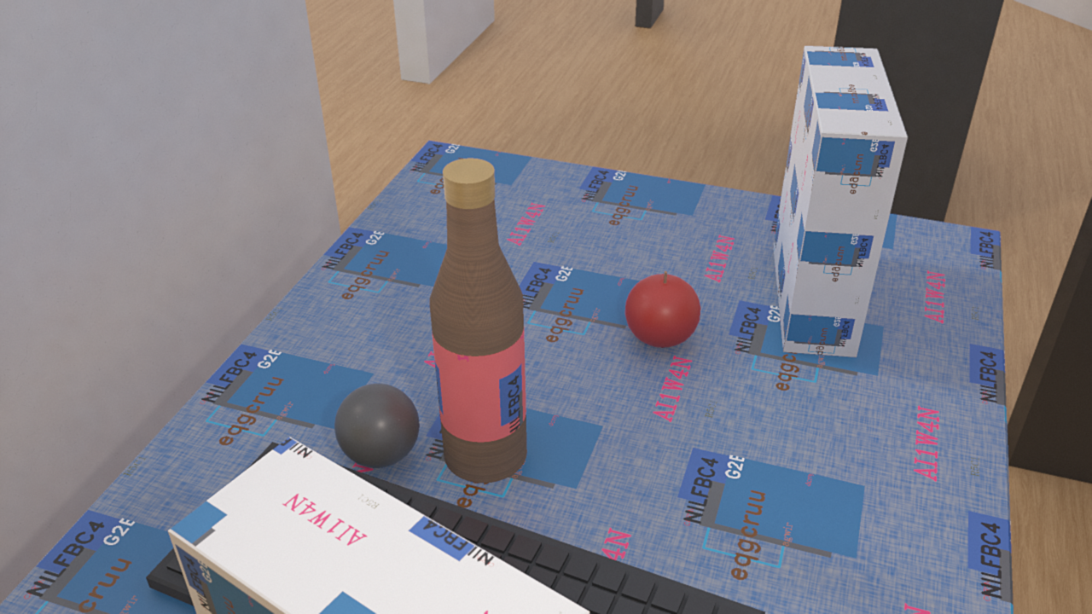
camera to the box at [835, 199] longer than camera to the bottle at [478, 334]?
Yep.

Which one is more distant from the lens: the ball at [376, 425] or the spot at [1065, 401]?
The spot at [1065, 401].

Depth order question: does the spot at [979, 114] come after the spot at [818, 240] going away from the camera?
Yep.

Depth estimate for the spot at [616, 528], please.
Around 669mm.

